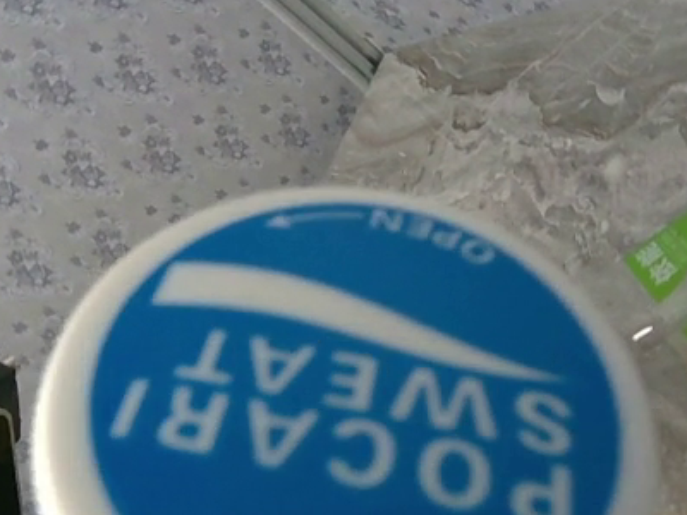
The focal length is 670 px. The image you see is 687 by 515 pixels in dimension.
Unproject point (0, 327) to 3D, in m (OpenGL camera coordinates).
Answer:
(-0.343, -0.069, -0.648)

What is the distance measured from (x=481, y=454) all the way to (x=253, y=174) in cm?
77.2

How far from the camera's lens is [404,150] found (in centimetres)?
68.6

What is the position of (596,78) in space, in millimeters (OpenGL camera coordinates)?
(194, 137, -538)

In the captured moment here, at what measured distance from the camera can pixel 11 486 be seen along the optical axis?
143 millimetres

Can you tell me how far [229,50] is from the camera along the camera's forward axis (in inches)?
30.50

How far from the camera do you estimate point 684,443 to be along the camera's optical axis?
13.98 inches

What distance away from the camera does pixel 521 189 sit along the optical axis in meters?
0.54

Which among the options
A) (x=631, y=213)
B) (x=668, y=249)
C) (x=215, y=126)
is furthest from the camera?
(x=215, y=126)

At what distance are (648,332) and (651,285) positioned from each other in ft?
0.08

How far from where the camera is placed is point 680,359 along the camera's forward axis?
35.7cm

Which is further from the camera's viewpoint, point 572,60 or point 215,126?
point 215,126

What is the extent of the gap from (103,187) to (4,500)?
599 mm

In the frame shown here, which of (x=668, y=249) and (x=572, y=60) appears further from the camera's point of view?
(x=572, y=60)

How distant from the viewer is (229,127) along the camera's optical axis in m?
0.78

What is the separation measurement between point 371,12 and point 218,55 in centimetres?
18.0

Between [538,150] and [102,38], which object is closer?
[538,150]

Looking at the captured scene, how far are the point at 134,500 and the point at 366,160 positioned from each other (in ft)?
2.28

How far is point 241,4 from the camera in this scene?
2.556ft

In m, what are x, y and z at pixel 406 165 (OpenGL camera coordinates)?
(0.060, 0.089, -0.670)

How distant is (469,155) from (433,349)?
0.57 meters

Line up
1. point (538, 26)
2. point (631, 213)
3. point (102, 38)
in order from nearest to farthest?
point (631, 213)
point (538, 26)
point (102, 38)

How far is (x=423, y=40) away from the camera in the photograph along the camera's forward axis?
0.76 m
